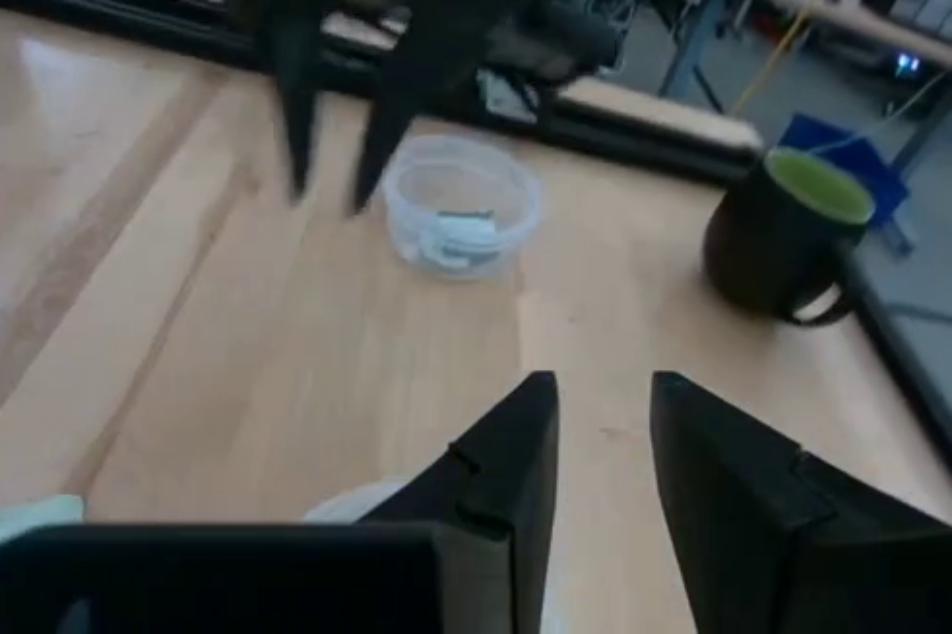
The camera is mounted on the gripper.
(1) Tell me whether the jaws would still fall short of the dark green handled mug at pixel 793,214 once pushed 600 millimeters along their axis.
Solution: Nope.
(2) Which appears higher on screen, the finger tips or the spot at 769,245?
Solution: The spot at 769,245.
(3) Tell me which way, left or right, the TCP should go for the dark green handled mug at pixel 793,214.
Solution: Right.
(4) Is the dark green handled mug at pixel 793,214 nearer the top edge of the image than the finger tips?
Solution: Yep.
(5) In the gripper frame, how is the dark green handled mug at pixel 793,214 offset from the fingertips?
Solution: Right 161 millimeters, then down 47 millimeters, then forward 321 millimeters.
